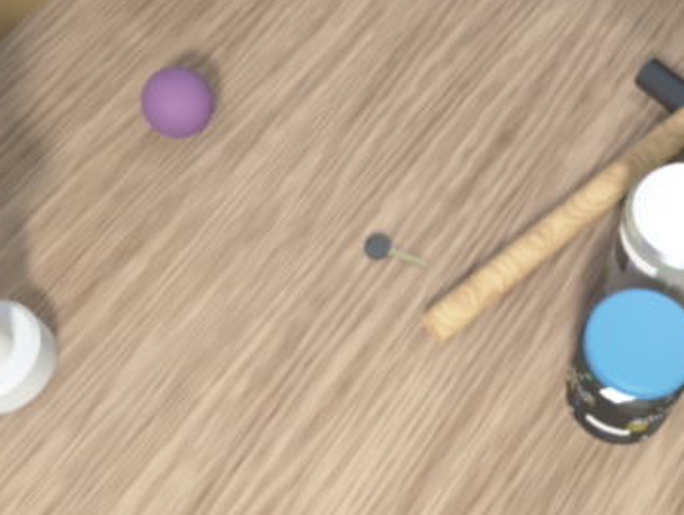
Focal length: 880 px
The depth of the hammer at x=603, y=193 is 62 centimetres.
The depth of the key at x=385, y=248 is 65 centimetres.
The depth of the point at x=345, y=231 is 66 centimetres.
The depth of the point at x=675, y=92 is 65 centimetres.
The depth of the point at x=542, y=468 is 56 centimetres.
